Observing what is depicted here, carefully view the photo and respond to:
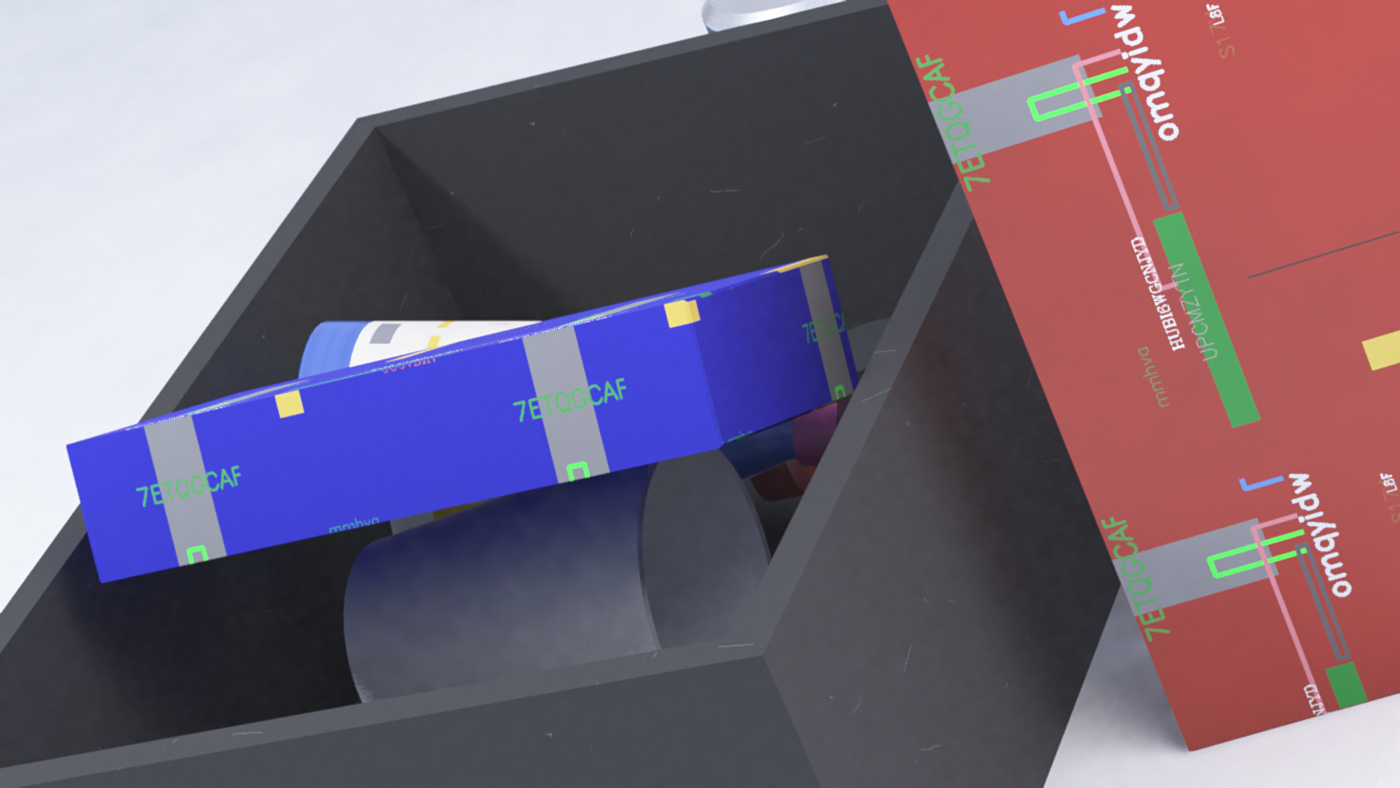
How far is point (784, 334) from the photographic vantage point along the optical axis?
1.257 meters

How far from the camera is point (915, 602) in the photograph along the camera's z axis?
119.8 centimetres

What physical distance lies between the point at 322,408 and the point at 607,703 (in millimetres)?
161

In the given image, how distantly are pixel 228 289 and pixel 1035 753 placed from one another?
0.607 meters

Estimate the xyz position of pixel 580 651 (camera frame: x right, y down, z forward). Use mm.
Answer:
(-32, 70, 1294)

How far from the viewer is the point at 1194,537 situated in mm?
1208

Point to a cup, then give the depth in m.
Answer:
[557, 578], 1.296 m

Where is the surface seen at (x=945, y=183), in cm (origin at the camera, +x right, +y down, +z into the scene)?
(7.5, -6.5, 146.7)

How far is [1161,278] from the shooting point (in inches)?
46.26

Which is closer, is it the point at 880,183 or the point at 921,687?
the point at 921,687

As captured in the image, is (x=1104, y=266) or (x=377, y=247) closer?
(x=1104, y=266)

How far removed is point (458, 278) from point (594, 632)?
272 mm

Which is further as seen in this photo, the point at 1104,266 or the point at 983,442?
the point at 983,442

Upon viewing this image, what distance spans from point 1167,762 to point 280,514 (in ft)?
0.794

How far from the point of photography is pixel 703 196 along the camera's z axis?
4.902 feet

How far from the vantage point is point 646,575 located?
1.366m

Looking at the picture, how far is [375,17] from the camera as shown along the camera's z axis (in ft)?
6.515

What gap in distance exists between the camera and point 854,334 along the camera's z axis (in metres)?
1.464
